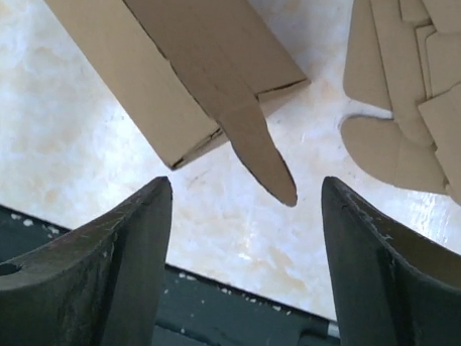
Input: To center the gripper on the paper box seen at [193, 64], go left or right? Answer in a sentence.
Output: For the paper box seen at [193, 64], it's left.
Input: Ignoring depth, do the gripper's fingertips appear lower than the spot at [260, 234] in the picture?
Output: No.
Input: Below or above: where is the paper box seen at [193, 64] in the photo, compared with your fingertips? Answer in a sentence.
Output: The paper box seen at [193, 64] appears above the fingertips in the photo.
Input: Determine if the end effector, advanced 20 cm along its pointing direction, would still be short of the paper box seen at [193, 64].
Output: No.
